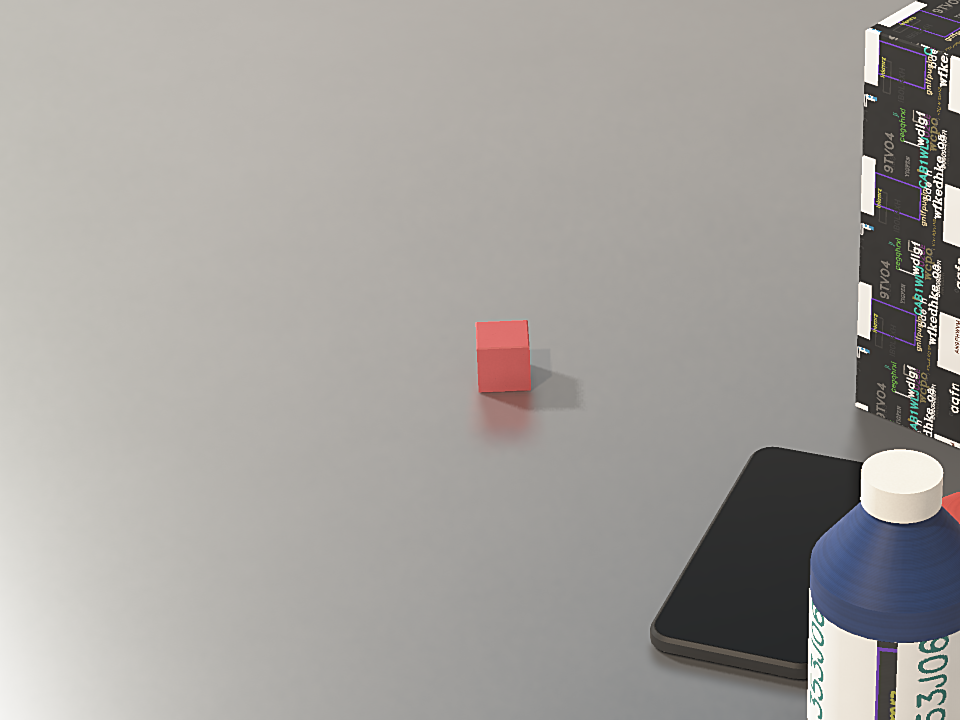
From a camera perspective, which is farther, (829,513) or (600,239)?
(600,239)

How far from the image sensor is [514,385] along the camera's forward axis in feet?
4.926

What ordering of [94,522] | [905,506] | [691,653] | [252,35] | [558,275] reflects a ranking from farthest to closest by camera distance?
[252,35] → [558,275] → [94,522] → [691,653] → [905,506]

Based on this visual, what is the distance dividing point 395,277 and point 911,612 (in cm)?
47.9

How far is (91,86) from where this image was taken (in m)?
1.795

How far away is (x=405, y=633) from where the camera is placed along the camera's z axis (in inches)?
52.89

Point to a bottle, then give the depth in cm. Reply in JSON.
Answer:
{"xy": [887, 600], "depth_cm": 118.7}

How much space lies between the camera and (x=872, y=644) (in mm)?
1195

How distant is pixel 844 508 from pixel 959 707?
192 mm

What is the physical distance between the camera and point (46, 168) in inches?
67.45

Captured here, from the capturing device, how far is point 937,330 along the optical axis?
1.426m

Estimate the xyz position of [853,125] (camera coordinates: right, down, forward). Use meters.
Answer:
(0.199, -0.125, 1.721)

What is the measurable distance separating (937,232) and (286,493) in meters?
0.309

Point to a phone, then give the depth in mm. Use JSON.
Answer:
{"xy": [759, 565], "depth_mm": 1362}

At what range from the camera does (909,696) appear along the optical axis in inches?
47.43

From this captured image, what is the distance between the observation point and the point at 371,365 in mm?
1528

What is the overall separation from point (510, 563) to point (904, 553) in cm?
24.4

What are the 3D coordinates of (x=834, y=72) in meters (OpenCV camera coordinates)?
(0.195, -0.158, 1.776)

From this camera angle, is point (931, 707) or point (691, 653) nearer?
point (931, 707)
